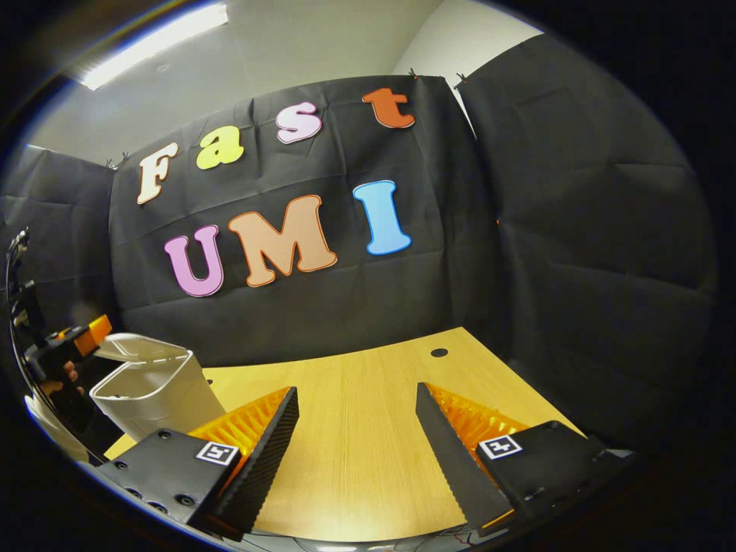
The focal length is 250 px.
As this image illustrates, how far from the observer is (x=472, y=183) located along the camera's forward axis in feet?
2.84

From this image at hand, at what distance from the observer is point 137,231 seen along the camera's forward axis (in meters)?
0.78

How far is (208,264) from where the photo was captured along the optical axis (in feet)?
2.68

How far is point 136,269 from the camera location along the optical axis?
2.598 ft

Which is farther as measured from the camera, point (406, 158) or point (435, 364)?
point (406, 158)

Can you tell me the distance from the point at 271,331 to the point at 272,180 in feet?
2.08

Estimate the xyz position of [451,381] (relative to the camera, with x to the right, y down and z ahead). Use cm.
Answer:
(20.3, 27.1, 51.9)

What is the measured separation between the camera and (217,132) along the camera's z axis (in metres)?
0.80

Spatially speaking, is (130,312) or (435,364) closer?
(435,364)

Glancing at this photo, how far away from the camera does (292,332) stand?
84.8 cm

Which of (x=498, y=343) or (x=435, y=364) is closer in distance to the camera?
(x=435, y=364)

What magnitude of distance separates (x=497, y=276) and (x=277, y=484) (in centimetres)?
98.7

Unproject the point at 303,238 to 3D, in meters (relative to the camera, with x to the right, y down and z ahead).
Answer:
(-0.215, -0.152, 0.838)

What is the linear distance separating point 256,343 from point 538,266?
3.490 feet

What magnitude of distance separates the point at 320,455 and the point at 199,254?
0.88 metres

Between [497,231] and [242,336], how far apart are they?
3.511ft

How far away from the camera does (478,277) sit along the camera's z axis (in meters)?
0.88

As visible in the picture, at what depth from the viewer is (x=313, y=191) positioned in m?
0.83

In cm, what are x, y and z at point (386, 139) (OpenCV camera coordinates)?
(8.5, -60.0, 84.8)

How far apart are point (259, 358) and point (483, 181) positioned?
116.9 cm

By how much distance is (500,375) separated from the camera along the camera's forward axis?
1.601ft
